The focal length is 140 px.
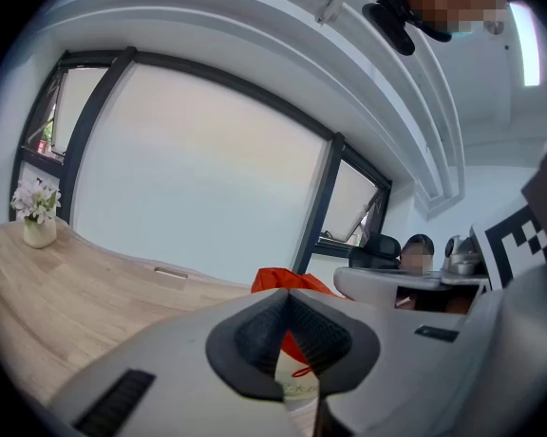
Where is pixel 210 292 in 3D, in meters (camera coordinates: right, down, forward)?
(-0.201, 0.233, 0.408)

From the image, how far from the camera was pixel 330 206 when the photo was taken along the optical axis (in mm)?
1240

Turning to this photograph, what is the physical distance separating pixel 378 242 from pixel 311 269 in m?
0.540

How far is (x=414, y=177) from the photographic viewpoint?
1.007 m

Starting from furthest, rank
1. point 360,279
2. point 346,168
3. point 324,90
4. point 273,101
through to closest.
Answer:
point 346,168 > point 273,101 > point 324,90 > point 360,279

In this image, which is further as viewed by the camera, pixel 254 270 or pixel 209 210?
pixel 254 270

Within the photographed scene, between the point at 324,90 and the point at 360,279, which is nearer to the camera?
the point at 360,279

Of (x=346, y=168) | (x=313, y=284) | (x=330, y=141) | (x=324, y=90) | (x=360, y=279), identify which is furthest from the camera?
(x=346, y=168)

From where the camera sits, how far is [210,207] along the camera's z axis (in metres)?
0.780

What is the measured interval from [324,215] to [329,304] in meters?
0.952

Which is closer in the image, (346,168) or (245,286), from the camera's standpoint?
(245,286)

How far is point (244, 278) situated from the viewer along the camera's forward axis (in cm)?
91.5

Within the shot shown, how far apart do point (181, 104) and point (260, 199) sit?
75.6cm

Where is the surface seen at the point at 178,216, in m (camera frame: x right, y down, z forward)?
(-0.529, -0.008, 0.722)

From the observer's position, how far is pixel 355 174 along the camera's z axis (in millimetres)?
1225

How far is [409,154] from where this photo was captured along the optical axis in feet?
3.032

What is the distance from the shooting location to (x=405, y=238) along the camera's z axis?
1100 mm

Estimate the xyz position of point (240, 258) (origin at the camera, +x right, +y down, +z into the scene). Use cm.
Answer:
(-20.9, 25.3, 88.6)

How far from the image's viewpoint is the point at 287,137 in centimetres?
88.1

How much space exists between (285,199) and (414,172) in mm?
1338

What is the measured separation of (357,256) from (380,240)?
8.64 inches

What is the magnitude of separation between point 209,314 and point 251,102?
1054 mm

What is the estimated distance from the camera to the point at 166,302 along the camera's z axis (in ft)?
0.955
